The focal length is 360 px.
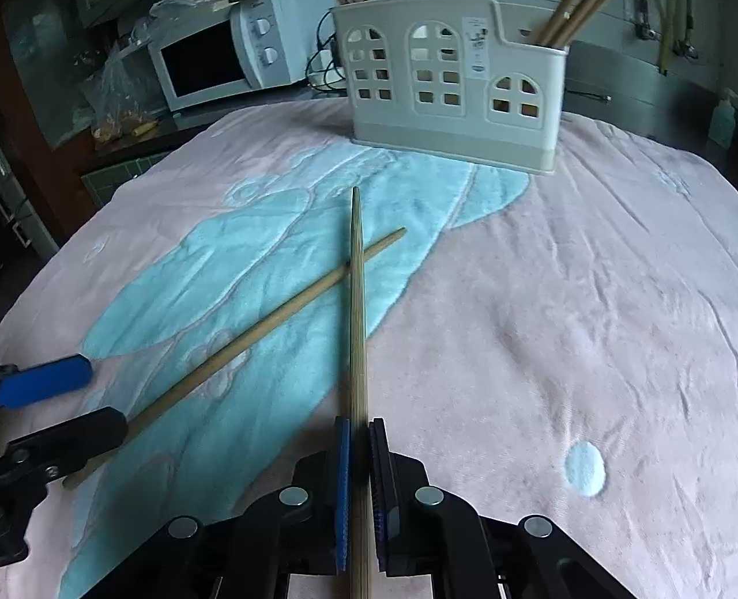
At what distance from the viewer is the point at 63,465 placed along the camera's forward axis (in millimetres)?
83

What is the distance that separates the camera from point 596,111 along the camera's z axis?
1.555 ft

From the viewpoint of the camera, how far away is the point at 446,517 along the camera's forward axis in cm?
6.7

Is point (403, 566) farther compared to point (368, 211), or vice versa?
point (368, 211)

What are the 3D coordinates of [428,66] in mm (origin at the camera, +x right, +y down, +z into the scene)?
(48, -187, 235)

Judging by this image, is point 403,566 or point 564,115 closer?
point 403,566

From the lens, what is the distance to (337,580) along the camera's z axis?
8.9 centimetres

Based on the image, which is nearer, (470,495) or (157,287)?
(470,495)

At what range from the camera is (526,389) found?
0.131 m

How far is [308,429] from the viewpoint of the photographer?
13.2 centimetres

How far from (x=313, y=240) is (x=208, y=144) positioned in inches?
12.95

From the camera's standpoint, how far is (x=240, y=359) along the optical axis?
161mm

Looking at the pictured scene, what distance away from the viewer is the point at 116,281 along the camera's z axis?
225 millimetres

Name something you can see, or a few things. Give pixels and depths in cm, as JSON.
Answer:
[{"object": "white utensil holder", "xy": [448, 80], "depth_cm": 23.8}]

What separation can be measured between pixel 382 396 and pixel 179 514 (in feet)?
0.325

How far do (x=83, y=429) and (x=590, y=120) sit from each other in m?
0.556

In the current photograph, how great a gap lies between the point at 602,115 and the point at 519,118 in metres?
0.410

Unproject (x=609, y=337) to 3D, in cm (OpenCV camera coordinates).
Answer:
(11.5, 1.5, 14.1)
